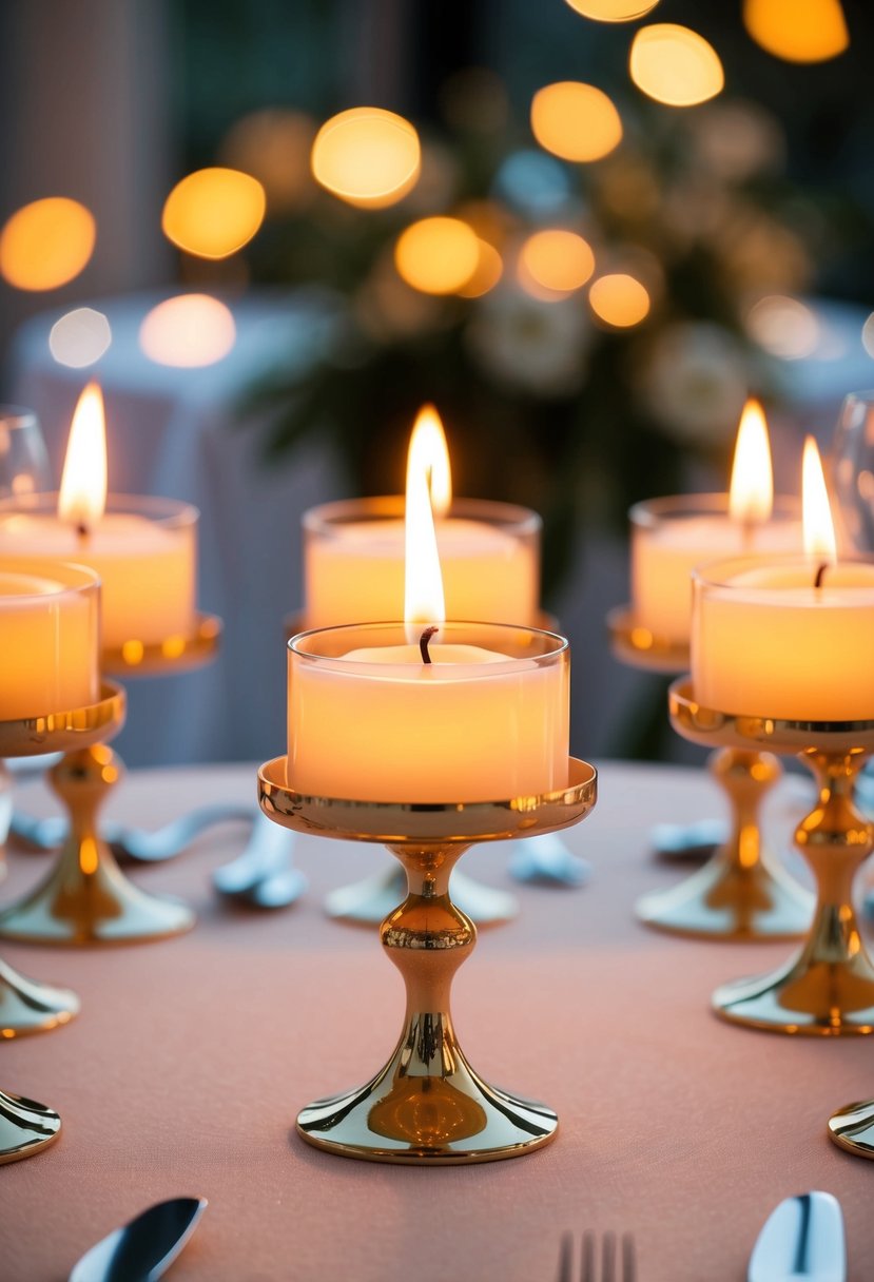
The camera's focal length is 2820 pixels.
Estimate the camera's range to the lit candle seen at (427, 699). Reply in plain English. 0.645 m or so.
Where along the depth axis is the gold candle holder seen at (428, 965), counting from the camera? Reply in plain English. Depth: 0.680 m.
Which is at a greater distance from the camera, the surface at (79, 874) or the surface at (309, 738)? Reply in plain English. My answer is the surface at (79, 874).
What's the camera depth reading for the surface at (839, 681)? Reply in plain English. The surface at (839, 681) sits about 0.715 m away.
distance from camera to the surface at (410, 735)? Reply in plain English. That's 0.646 m.
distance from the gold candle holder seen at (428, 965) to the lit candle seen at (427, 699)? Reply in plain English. About 0.073 m apart.
